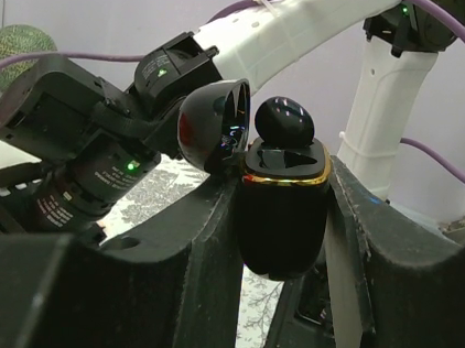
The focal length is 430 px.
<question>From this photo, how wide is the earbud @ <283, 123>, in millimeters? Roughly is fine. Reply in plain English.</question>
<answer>I'd say 18 mm.</answer>
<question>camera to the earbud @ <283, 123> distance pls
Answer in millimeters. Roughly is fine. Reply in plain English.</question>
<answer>I'd say 132 mm.</answer>
